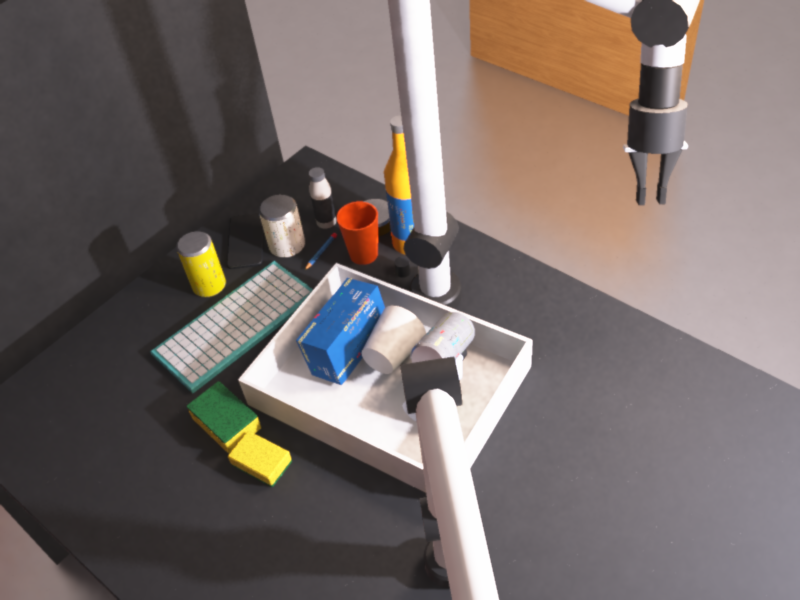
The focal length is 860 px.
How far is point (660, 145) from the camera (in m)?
1.17
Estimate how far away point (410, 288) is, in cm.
160.6
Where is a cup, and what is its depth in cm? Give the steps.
Pixel: (392, 339)
Opposite edges: (373, 368), (410, 312)
Span in pixels = sqrt((410 - 373)^2 + (368 - 312)^2) = 67 px
Real span: about 11.6 cm
Distance = focal length * real span / span in pixels = 860 * 11.6 / 67 = 148.9 cm
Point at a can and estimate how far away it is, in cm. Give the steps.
Pixel: (445, 338)
Opposite edges: (429, 330), (457, 356)
Span in pixels = sqrt((457 - 429)^2 + (356 - 330)^2) = 38 px
Real span: about 6.4 cm
Distance = focal length * real span / span in pixels = 860 * 6.4 / 38 = 144.8 cm
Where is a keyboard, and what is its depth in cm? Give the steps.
Pixel: (232, 326)
Opposite edges: (171, 372), (296, 278)
Span in pixels = sqrt((296 - 171)^2 + (372 - 278)^2) = 156 px
Real span: about 29.7 cm
Distance = focal length * real span / span in pixels = 860 * 29.7 / 156 = 163.7 cm
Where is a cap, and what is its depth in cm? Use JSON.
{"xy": [402, 266], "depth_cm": 164.8}
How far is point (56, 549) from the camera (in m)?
2.08
